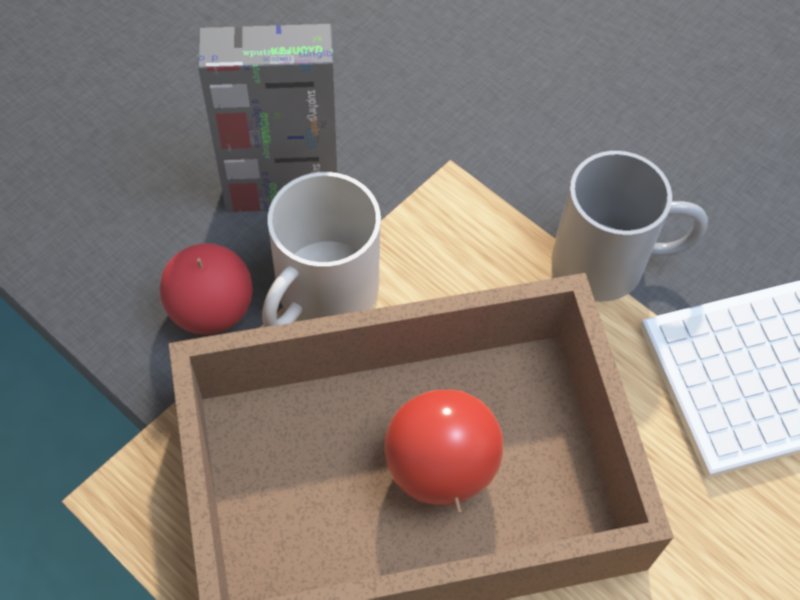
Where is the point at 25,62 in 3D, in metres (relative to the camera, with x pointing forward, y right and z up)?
(0.990, -0.332, 0.210)

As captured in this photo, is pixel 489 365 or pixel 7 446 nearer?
pixel 489 365

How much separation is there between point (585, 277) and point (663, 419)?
0.126m

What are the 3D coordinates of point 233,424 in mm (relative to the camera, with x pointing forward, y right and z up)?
(821, -122, -91)

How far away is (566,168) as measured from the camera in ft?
3.109

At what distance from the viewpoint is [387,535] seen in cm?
78.3

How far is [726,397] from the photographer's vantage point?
0.826 m

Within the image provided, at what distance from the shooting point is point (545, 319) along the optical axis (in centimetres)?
83.2

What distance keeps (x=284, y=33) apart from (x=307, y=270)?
16.6 centimetres

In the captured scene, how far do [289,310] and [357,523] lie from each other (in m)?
0.168

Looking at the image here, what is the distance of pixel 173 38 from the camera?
1008mm

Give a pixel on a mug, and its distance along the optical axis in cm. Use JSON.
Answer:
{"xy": [323, 234], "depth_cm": 89.0}

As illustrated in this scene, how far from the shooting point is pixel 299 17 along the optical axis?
102.4cm

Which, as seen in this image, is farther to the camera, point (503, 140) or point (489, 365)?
point (503, 140)

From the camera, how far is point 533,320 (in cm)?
82.9

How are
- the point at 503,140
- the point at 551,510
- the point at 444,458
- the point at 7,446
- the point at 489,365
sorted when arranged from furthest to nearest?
the point at 7,446 > the point at 503,140 > the point at 489,365 > the point at 551,510 > the point at 444,458

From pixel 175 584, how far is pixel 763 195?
1.859 feet

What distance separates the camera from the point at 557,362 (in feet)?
2.797
